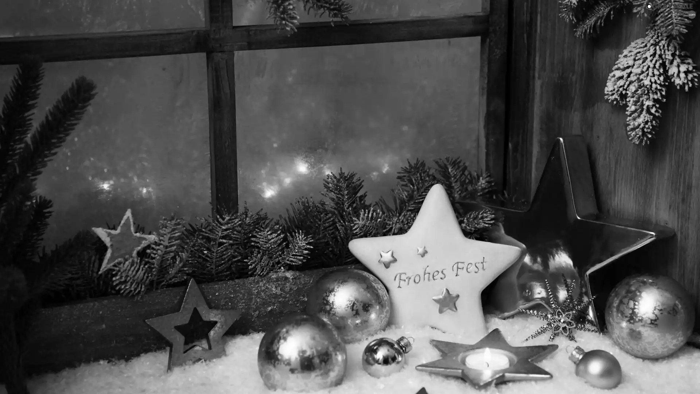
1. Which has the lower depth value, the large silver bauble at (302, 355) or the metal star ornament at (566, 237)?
It looks like the large silver bauble is nearer.
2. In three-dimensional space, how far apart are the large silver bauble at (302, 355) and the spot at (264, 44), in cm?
The distance is about 34.3 centimetres.
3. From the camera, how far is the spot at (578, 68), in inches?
That's 44.7 inches.
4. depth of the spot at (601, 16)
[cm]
Roughly 106.5 centimetres.
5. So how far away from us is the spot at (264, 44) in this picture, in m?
Around 1.103 metres.
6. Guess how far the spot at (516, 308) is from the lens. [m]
Close to 1.132 metres.
